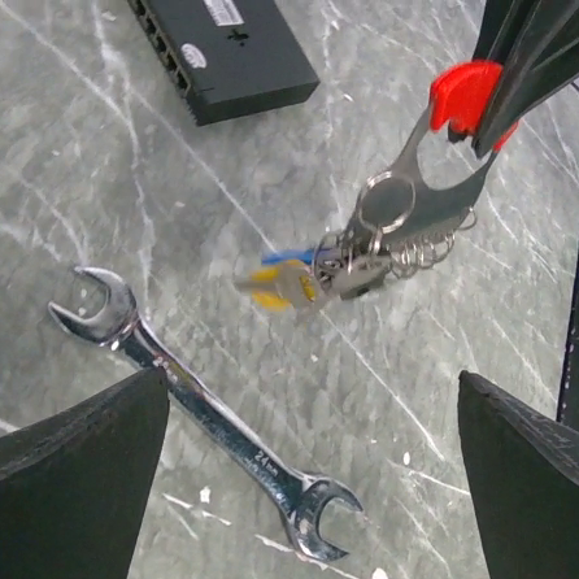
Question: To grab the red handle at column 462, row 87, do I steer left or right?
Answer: right

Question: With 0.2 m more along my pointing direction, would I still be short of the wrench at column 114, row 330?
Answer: no

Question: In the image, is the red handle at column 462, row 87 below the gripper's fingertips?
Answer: no

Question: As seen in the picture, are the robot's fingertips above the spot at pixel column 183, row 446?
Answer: yes

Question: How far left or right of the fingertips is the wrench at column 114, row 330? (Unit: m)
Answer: 0.114 m to the left

